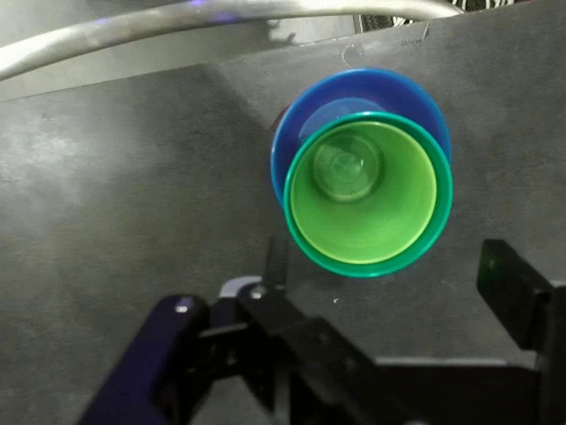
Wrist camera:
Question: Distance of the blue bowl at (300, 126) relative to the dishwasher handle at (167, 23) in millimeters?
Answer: 184 millimeters or so.

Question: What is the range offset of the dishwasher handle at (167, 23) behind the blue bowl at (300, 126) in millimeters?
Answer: The gap is 100 millimeters.

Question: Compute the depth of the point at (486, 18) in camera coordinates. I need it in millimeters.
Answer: Somewhere near 309 millimeters.

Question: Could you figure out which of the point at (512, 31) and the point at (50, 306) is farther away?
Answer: Farther: the point at (50, 306)

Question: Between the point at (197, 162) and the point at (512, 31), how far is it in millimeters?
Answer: Around 254 millimeters, point to point.

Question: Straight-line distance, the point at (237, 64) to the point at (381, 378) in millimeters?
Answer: Around 277 millimeters, point to point.

